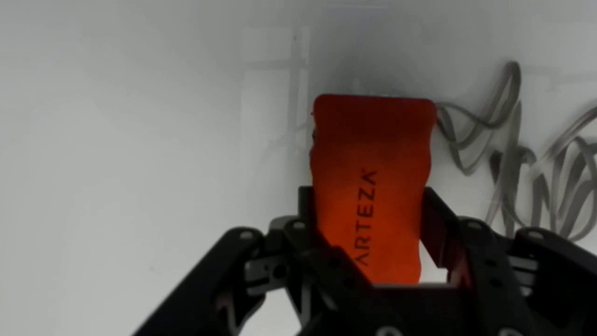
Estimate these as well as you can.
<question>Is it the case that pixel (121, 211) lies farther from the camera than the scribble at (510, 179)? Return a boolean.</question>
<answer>true</answer>
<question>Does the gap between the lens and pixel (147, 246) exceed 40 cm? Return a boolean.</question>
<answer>false</answer>
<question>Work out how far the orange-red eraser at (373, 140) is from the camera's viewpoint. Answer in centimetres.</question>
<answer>approx. 14.7 cm</answer>
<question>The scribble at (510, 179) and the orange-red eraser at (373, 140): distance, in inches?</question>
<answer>approx. 3.1 in</answer>
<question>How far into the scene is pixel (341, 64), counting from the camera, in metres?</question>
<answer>approx. 0.175 m</answer>
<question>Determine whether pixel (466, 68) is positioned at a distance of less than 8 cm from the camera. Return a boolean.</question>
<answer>false</answer>
